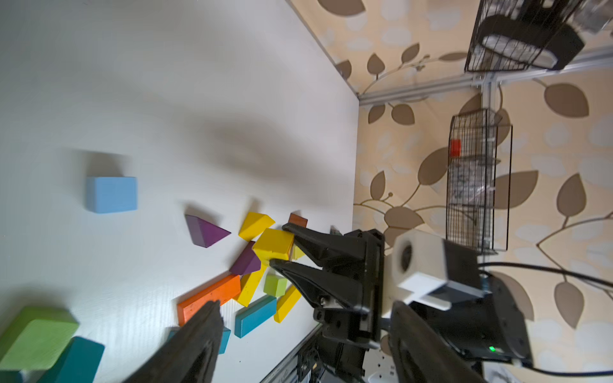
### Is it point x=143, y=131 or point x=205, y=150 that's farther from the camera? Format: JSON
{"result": "point x=205, y=150"}

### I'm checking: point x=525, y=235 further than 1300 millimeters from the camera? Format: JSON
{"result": false}

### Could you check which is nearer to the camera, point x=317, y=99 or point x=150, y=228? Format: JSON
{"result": "point x=150, y=228"}

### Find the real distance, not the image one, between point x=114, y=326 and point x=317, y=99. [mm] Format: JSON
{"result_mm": 534}

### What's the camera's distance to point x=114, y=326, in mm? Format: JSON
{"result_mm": 214}

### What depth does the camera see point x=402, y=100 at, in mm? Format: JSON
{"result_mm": 826}

